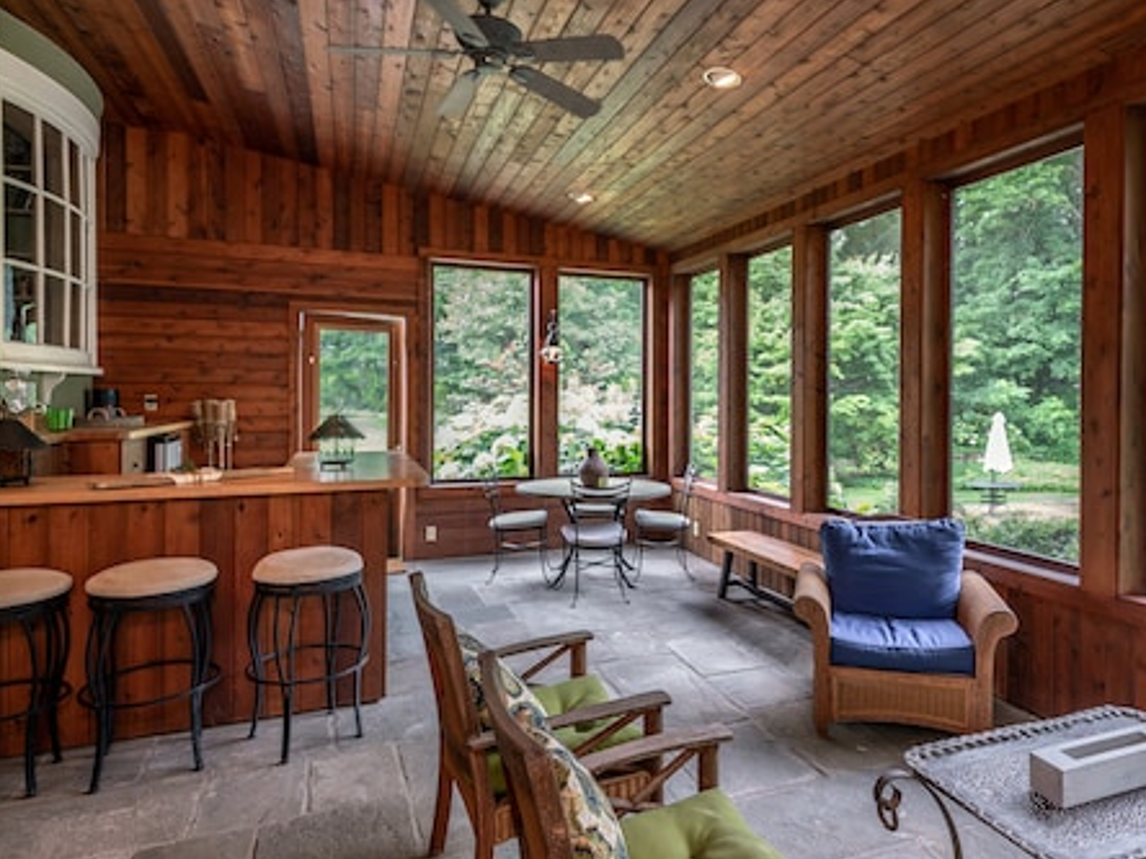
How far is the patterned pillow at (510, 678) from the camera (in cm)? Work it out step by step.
Edge pixels: (460, 633), (487, 729)
Actual span ≈ 20.1 cm
Span in the image = sqrt((487 - 460)^2 + (729 - 633)^2) = 100 px
Focal length ≈ 720 px
Depth = focal length * actual span / span in the image = 720 * 20.1 / 100 = 144.7 cm
